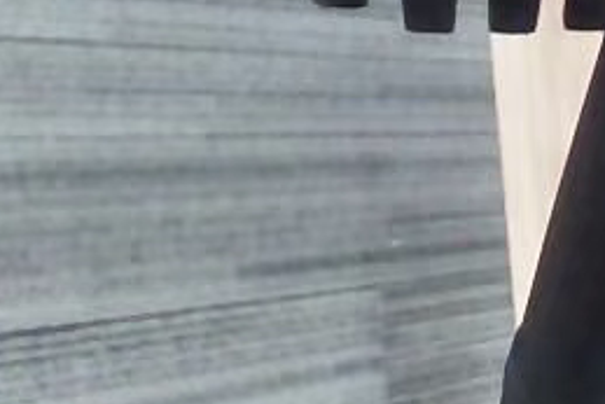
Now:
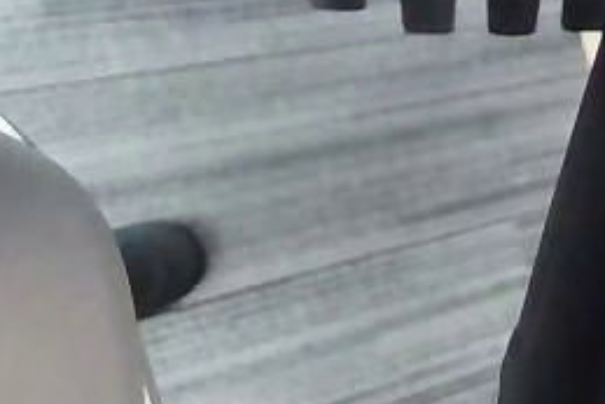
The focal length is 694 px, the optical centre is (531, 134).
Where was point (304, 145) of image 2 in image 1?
[135, 162]
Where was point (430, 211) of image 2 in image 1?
[280, 265]
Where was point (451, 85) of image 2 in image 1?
[337, 119]
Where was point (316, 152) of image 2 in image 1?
[148, 173]
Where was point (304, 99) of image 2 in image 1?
[148, 105]
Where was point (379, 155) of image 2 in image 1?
[230, 188]
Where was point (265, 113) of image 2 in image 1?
[91, 113]
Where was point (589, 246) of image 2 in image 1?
on the gripper
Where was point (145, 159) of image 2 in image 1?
out of view
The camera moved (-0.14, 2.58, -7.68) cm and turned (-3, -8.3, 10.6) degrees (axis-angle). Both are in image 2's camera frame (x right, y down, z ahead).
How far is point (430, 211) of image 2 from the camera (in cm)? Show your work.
In image 1: (280, 265)
Lens distortion: small
Without the rotation = (280, 265) rotated by (3, 8.3, -10.6) degrees = (413, 256)
Disparity in y = 256 - 211 = 45 px
Pixels from centre = 256 - 134 = 122 px
Depth = (focal length · move down - pixels from centre · move ahead) / disparity = (694 · 2.58 - 122 · (-7.68)) / 45 = (1790.52 - (-936.96)) / 45 = 2727.48 / 45 = 60.6 cm
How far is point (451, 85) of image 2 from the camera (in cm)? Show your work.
In image 1: (337, 119)
Lens distortion: small
Without the rotation = (337, 119) rotated by (3, 8.3, -10.6) degrees = (438, 110)
Disparity in y = 110 - 85 = 25 px
Pixels from centre = 110 - 134 = -24 px
Depth = (focal length · move down - pixels from centre · move ahead) / disparity = (694 · 2.58 - (-24) · (-7.68)) / 25 = (1790.52 - 184.32) / 25 = 1606.2 / 25 = 64.2 cm
